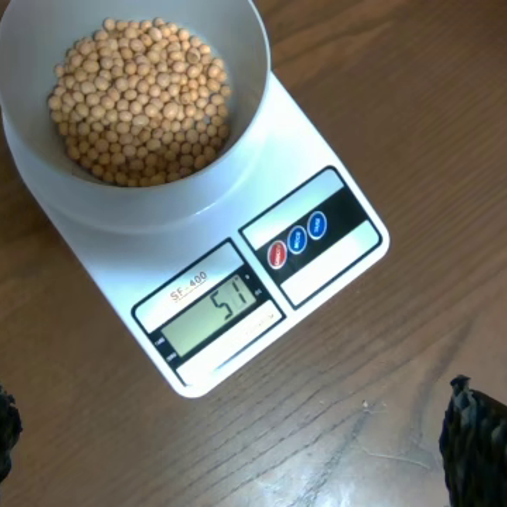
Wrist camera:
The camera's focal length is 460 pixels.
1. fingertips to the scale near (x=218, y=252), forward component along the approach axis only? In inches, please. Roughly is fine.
Around 6 inches
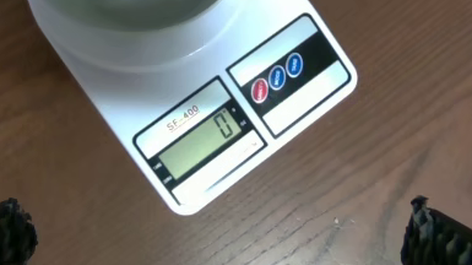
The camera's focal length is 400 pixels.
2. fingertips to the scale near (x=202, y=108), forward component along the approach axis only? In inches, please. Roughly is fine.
Around 6 inches
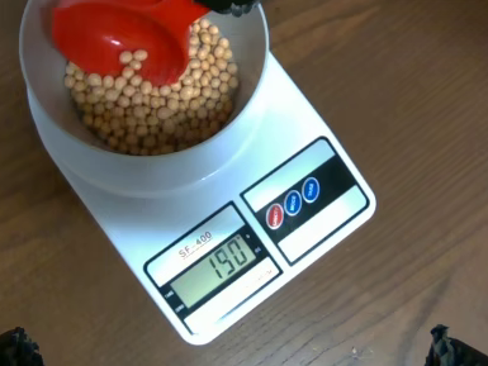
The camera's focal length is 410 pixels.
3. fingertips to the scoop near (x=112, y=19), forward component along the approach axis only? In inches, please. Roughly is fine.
Around 5 inches
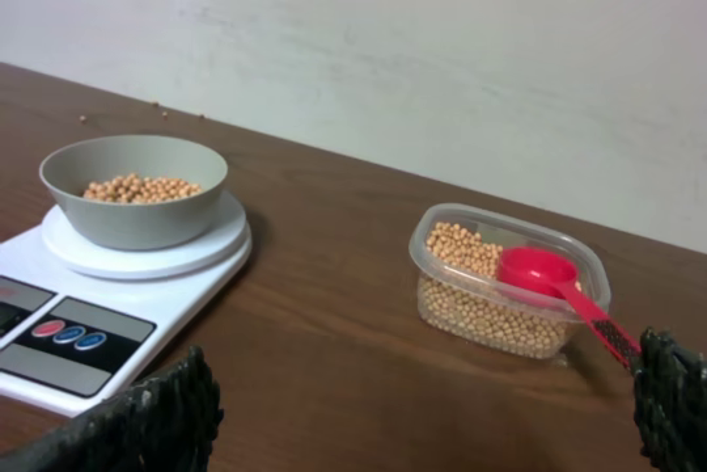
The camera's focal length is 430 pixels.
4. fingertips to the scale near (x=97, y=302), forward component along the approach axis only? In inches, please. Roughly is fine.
Around 6 inches
